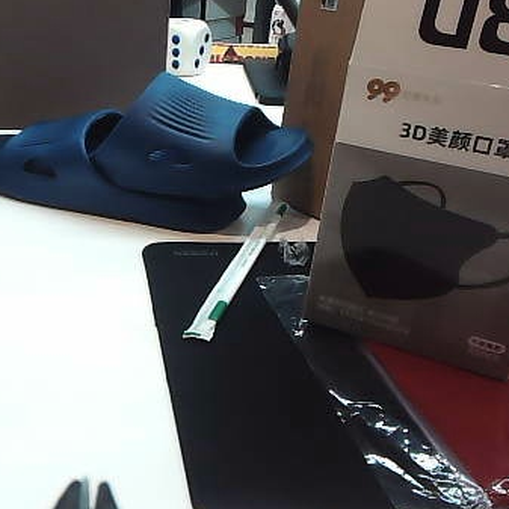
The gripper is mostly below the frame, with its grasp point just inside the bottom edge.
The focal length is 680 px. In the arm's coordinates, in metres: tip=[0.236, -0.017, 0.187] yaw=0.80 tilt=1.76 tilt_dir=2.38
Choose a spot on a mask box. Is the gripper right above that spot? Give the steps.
Mask box: at (496, 8)
Going straight down, the gripper lands: below the picture
Error right in the picture: about 0.169 m
Error up in the picture: about 0.283 m
Picture right, in the arm's axes = (cos(yaw), sin(yaw)) = (cos(0.80), sin(0.80)) = (0.697, 0.717)
Picture up, in the arm's axes = (-sin(yaw), cos(yaw)) = (-0.717, 0.697)
Move = error right * picture right + error up * picture up = 0.169 * (0.697, 0.717) + 0.283 * (-0.717, 0.697) = (-0.085, 0.318) m
Goal = tip + move = (0.236, -0.017) + (-0.085, 0.318) = (0.151, 0.301) m
Length of the move = sqrt((-0.085)^2 + 0.318^2) = 0.329 m
Lined up (within 0.02 m)? 0.329 >= 0.02, so no
